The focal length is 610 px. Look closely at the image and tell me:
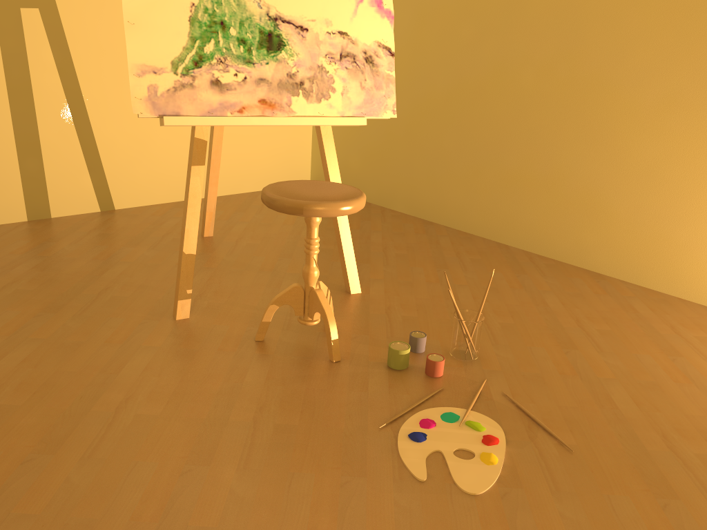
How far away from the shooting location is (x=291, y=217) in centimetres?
376

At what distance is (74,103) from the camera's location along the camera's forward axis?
11.0ft

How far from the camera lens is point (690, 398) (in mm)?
1984

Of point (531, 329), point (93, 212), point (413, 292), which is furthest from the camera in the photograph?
point (93, 212)

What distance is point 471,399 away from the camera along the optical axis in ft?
6.23

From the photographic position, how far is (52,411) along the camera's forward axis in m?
1.70

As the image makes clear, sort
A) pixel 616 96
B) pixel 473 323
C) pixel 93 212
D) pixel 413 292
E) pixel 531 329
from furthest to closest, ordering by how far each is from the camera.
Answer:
pixel 93 212, pixel 616 96, pixel 413 292, pixel 531 329, pixel 473 323

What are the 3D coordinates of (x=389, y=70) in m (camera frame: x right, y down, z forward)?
(0.15, -0.80, 2.51)

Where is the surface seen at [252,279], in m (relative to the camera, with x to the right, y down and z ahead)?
(-0.45, 0.06, 2.74)

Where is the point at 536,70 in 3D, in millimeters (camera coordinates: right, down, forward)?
(944, -1001, 3152)

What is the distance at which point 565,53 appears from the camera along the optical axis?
3025mm

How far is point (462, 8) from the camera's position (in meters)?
3.40

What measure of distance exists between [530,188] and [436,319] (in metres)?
1.24

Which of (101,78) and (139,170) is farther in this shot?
(139,170)

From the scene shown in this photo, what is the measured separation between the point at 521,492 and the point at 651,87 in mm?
2075

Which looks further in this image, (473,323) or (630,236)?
(630,236)

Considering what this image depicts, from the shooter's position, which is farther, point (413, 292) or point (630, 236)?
point (630, 236)

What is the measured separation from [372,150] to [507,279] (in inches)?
61.6

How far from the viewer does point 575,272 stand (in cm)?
309

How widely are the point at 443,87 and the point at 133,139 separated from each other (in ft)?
6.09

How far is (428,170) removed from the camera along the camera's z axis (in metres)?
3.80

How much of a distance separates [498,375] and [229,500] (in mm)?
1011

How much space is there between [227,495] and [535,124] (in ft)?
8.29
